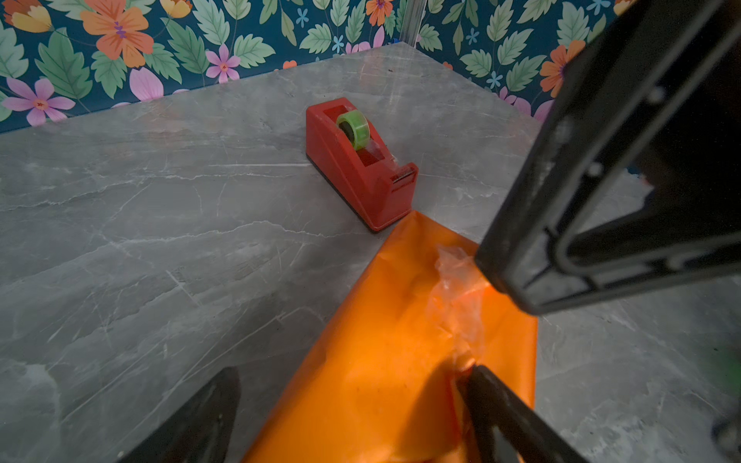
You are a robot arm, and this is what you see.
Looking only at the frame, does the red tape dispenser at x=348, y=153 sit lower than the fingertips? No.
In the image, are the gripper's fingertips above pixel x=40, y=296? No.
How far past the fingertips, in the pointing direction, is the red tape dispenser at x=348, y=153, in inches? 8.7 in more.
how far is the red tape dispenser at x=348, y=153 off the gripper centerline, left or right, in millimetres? Best guess: 11 mm to the left.
